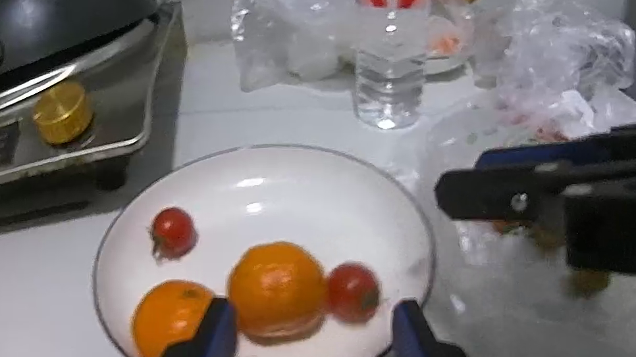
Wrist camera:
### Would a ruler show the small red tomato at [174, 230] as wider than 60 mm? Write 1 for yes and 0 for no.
0

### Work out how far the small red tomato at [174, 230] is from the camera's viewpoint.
8.6 in

